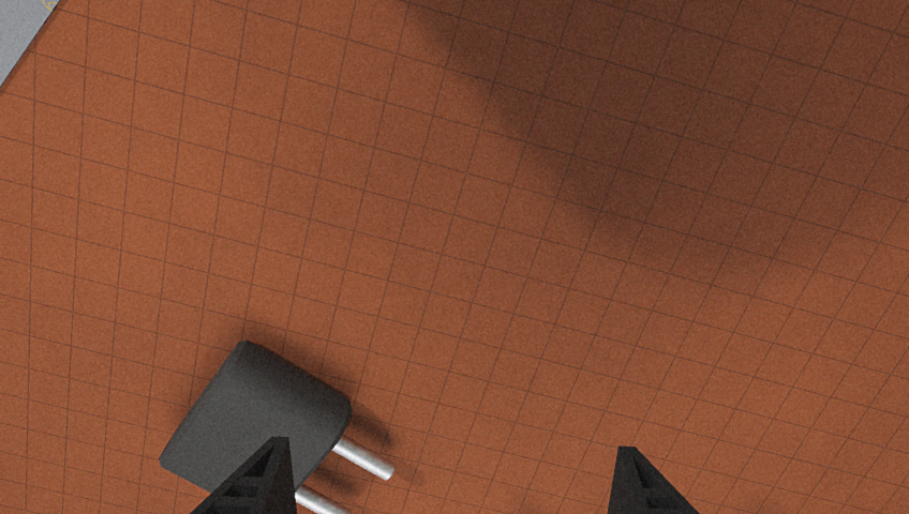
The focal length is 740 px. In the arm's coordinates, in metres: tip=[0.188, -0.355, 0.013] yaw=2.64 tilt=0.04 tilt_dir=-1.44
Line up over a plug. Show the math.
Plug: at (258, 413)
Spot straight below the gripper: (461, 319)
Error right in the image ~ -0.043 m
Error up in the image ~ -0.017 m
Image right, in the arm's axes = (cos(yaw), sin(yaw)) = (cos(2.64), sin(2.64)) = (-0.877, 0.481)
Image up, in the arm's axes = (-sin(yaw), cos(yaw)) = (-0.481, -0.877)
Move = error right * image right + error up * image up = -0.043 * (-0.877, 0.481) + (-0.017) * (-0.481, -0.877) = (0.046, -0.006) m
Target = tip + move = (0.188, -0.355) + (0.046, -0.006) = (0.234, -0.361) m
Length of the move = sqrt(0.046**2 + (-0.006)**2) = 0.046 m
Lined up already (within 0.02 m)? 0.046 >= 0.02, so no
